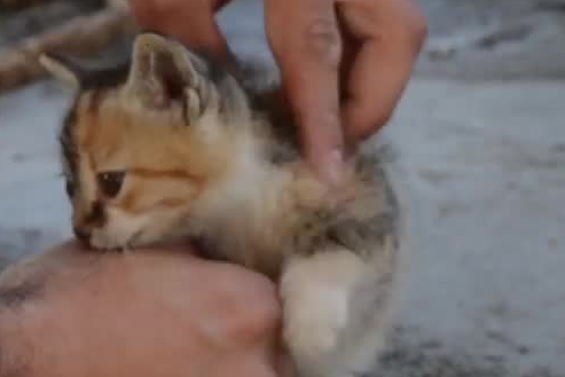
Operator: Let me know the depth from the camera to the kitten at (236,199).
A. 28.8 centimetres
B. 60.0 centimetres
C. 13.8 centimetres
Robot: B. 60.0 centimetres
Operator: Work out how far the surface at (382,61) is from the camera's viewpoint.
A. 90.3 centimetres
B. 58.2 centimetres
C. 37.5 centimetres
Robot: B. 58.2 centimetres
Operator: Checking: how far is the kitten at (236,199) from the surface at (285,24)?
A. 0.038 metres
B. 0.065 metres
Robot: B. 0.065 metres
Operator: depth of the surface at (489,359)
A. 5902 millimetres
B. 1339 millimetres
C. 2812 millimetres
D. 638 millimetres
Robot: D. 638 millimetres
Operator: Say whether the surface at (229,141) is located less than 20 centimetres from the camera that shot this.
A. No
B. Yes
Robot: A. No
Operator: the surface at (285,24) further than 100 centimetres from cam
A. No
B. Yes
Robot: A. No
